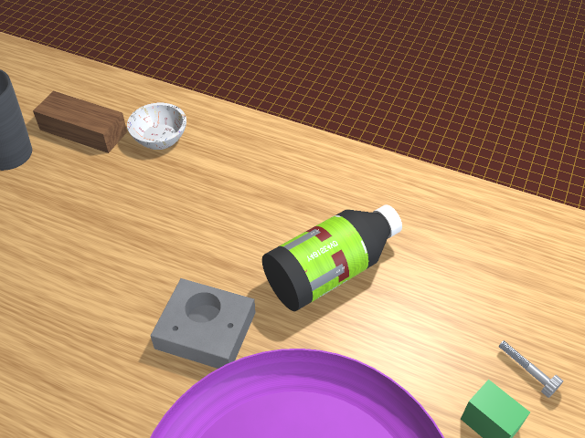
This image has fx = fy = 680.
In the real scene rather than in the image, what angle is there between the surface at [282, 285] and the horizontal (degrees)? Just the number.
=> 90
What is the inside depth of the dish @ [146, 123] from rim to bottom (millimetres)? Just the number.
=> 20
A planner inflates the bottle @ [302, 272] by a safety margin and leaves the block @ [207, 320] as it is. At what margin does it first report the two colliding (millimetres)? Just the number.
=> 26
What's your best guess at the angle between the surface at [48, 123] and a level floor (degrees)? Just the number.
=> 90
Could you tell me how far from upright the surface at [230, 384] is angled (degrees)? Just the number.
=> 50
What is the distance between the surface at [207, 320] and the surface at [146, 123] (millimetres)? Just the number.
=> 272
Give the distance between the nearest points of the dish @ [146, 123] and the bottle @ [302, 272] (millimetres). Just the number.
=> 197
